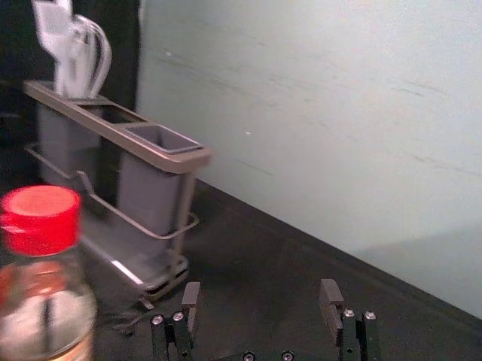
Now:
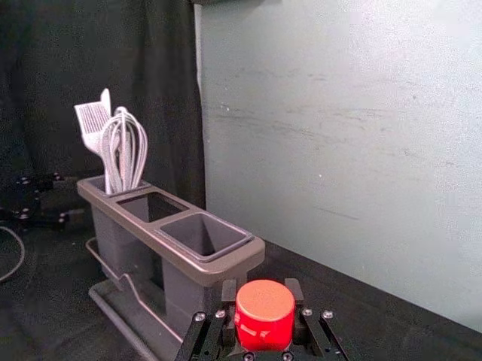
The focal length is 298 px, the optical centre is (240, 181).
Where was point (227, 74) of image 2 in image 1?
[173, 18]
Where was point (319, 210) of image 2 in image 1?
[242, 164]
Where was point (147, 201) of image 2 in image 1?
[101, 113]
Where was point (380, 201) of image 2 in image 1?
[293, 162]
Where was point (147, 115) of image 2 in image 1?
hidden
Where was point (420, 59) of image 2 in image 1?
[345, 45]
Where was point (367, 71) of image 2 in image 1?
[303, 45]
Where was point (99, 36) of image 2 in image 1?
out of view
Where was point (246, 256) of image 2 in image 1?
[200, 157]
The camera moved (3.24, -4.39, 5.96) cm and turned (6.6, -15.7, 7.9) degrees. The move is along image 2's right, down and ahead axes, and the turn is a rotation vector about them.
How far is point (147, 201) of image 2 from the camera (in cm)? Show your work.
Match in image 1: (101, 113)
Lens distortion: small
Without the rotation = (101, 113) rotated by (-6.6, 15.7, -7.9) degrees = (188, 165)
Shift in x = 188 - 147 = 41 px
Pixels from centre = 188 - 240 = -52 px
Depth = (focal length * move right - pixels from centre * move ahead) / shift = (298 * 3.24 - (-52) * 5.96) / 41 = (965.52 - (-309.92)) / 41 = 1275.44 / 41 = 31.1 cm
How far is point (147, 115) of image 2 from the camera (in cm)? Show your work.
Match in image 1: hidden, so can't triangulate
Estimated depth ≈ 91.4 cm
